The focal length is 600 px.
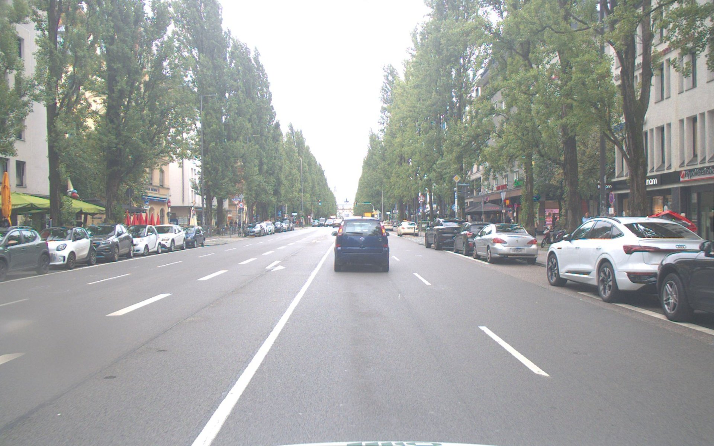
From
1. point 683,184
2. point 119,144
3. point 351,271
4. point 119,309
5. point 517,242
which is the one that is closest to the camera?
point 119,309

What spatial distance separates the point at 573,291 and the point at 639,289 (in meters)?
2.40

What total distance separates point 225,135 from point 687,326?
6265 cm

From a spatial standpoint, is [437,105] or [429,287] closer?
[429,287]

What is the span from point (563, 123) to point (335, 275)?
1517cm

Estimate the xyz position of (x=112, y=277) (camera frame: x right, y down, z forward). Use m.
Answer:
(-7.51, 1.67, 17.98)

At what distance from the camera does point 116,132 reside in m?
38.9

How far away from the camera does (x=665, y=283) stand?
9884 mm

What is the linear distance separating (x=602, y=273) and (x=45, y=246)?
17.3 metres

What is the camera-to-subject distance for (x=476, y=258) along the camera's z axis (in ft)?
80.7

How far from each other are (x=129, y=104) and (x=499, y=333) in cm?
3752

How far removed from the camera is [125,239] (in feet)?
90.9

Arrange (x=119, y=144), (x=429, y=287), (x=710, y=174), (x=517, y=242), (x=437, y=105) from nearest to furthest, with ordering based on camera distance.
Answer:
(x=429, y=287) < (x=517, y=242) < (x=710, y=174) < (x=119, y=144) < (x=437, y=105)

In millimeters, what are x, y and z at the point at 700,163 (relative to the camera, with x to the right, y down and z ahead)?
(17132, -2702, 30504)

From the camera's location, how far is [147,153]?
39.2 meters

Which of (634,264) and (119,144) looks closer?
(634,264)

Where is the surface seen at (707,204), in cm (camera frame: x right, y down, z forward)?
(1884, -76, 3283)

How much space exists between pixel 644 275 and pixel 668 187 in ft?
84.9

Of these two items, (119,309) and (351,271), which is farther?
(351,271)

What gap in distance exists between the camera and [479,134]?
120 feet

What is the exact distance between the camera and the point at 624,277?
36.5 ft

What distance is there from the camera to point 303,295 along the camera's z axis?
1222 cm

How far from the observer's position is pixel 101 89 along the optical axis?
38.4m
